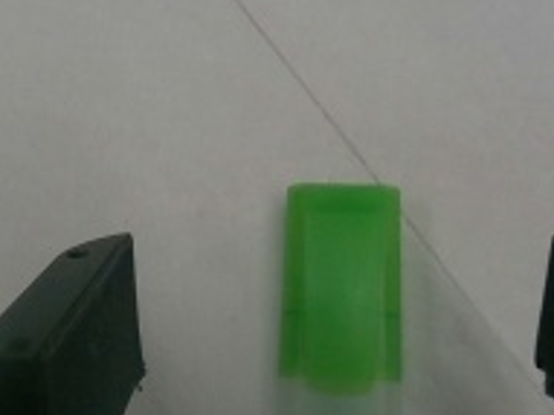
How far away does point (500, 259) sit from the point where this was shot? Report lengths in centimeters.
around 13.6 cm
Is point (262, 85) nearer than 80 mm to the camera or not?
no
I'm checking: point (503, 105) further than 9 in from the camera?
no
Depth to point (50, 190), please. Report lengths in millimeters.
around 151 mm
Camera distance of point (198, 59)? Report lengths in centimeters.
around 15.7 cm
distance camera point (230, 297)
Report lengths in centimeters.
around 13.9 cm
